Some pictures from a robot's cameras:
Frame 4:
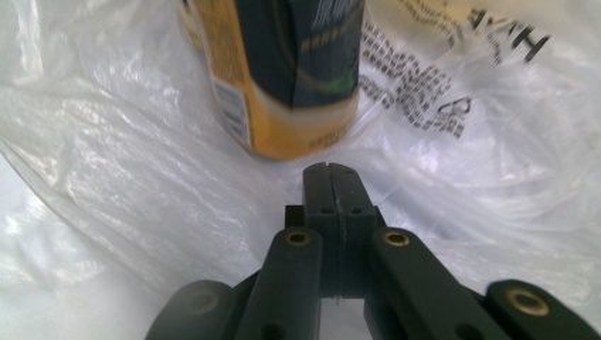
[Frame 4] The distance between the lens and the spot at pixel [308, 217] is 81 mm.
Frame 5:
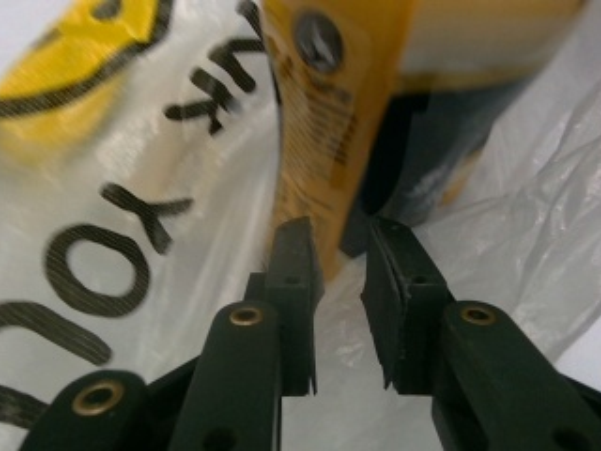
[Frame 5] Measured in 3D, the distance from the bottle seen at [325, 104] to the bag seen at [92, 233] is 141 mm.
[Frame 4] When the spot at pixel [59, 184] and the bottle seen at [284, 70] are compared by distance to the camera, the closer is the bottle seen at [284, 70].
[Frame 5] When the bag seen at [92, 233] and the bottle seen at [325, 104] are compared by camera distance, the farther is the bag.
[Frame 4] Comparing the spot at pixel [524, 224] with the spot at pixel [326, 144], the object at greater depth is the spot at pixel [524, 224].
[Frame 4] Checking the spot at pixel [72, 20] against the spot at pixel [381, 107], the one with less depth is the spot at pixel [381, 107].
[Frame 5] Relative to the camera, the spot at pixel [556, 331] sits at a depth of 167 mm.
